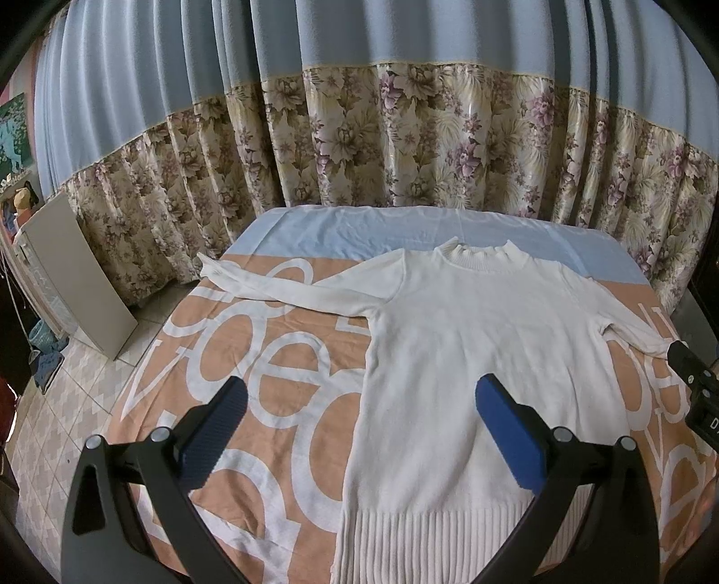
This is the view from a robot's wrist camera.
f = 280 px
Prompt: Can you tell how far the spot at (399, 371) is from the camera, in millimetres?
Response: 320 mm

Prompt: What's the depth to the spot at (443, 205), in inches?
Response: 34.2 in

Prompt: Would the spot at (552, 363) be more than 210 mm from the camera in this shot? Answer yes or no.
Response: Yes

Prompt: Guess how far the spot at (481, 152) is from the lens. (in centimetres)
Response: 64.3 cm

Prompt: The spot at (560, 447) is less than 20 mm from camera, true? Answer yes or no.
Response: No

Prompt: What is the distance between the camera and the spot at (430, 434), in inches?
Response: 10.1 in

